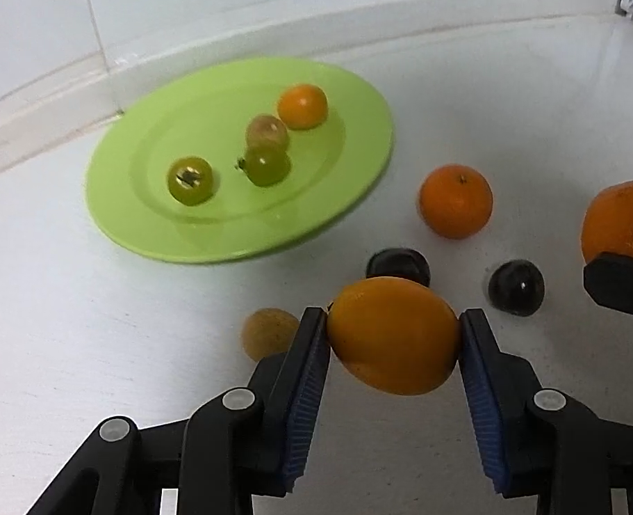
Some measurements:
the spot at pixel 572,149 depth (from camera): 268mm
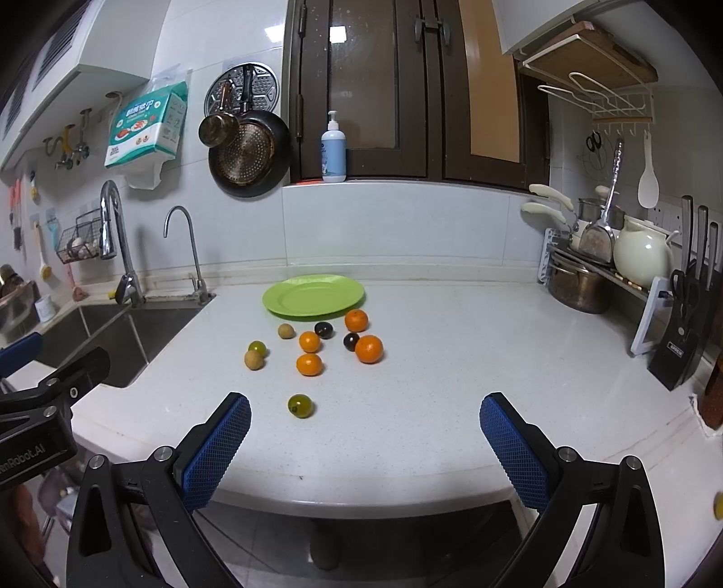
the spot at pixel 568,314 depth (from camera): 532mm
